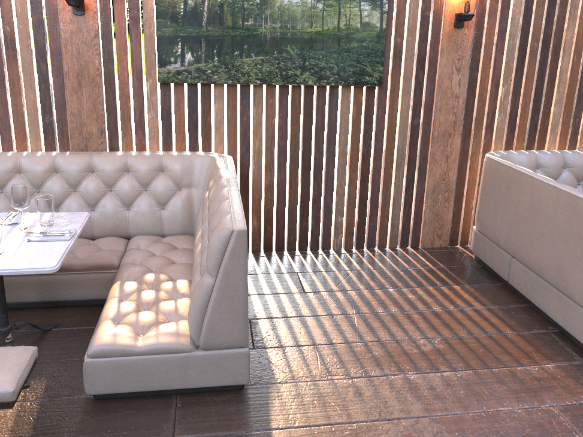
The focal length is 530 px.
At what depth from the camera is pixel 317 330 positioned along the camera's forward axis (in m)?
3.22

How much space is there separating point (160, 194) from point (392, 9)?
2.17 meters

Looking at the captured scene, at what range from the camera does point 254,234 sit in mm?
4258

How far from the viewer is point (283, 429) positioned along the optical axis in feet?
7.98

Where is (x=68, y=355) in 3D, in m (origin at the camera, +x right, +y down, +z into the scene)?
(-1.20, 0.74, 2.91)

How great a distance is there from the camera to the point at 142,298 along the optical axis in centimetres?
288

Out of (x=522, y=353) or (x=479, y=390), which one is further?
(x=522, y=353)

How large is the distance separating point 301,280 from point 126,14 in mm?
2246

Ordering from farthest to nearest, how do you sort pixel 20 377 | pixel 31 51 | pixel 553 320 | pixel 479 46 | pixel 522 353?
pixel 479 46 → pixel 31 51 → pixel 553 320 → pixel 522 353 → pixel 20 377

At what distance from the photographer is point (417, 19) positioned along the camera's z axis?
12.7 ft

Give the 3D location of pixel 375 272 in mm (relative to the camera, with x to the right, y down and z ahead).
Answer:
(632, 406, 4020)

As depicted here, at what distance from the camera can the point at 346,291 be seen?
3.72 metres

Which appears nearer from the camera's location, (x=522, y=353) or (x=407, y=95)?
(x=522, y=353)

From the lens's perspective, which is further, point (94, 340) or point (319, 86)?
point (319, 86)

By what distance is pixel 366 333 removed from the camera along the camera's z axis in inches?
126

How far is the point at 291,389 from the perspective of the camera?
2692mm

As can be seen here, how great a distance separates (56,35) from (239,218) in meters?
2.14

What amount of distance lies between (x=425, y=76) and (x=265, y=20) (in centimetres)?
133

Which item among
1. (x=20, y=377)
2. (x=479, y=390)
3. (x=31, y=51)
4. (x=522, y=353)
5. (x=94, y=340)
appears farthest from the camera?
(x=31, y=51)

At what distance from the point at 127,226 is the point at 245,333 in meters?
1.61

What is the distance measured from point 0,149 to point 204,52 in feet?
5.33

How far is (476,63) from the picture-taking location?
4.06 metres

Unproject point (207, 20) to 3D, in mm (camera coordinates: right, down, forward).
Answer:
(-587, -1379, 3609)
